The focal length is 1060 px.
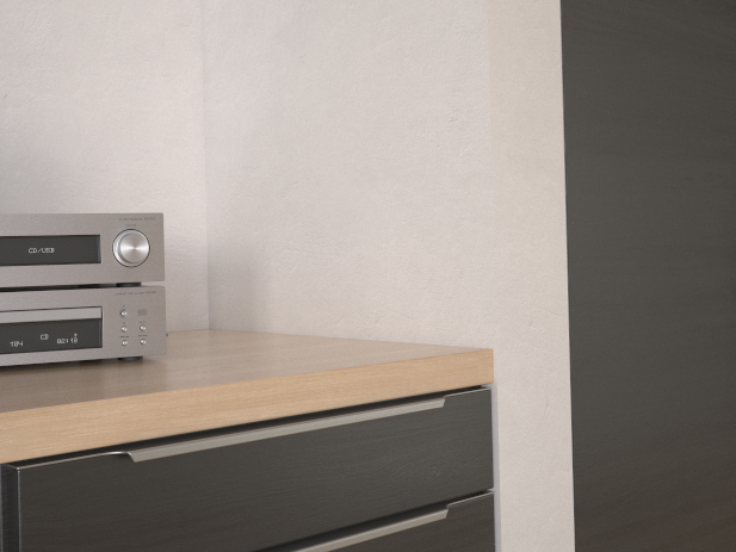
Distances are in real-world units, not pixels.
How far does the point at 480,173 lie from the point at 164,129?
60 cm

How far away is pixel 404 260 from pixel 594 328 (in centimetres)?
28

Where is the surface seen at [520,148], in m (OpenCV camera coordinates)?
(0.19, -0.16, 1.33)

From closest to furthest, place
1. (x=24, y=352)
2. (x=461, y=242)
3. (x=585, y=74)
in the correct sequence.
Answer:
(x=24, y=352) < (x=461, y=242) < (x=585, y=74)

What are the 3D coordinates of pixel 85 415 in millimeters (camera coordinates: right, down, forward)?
(-247, 122, 919)

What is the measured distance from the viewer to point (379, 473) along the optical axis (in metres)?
1.17

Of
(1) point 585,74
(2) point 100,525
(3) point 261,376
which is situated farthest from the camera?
(1) point 585,74

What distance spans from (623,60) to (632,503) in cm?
63

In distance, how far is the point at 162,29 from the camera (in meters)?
1.66

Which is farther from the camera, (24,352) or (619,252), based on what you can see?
(619,252)

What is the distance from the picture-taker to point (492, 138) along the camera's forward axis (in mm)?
1295

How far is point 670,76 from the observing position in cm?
159

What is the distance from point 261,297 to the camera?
1.63 metres

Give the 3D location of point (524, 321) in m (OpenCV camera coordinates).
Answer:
(0.20, 0.06, 1.34)

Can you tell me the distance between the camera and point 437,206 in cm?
136

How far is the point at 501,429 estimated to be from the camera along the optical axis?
51.5 inches

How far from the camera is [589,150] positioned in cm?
145

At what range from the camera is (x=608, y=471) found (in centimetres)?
148

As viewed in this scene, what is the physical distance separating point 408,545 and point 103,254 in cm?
48

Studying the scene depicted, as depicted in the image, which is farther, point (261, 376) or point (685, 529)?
point (685, 529)

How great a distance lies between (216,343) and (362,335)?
0.20 meters

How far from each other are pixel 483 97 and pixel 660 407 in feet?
1.86
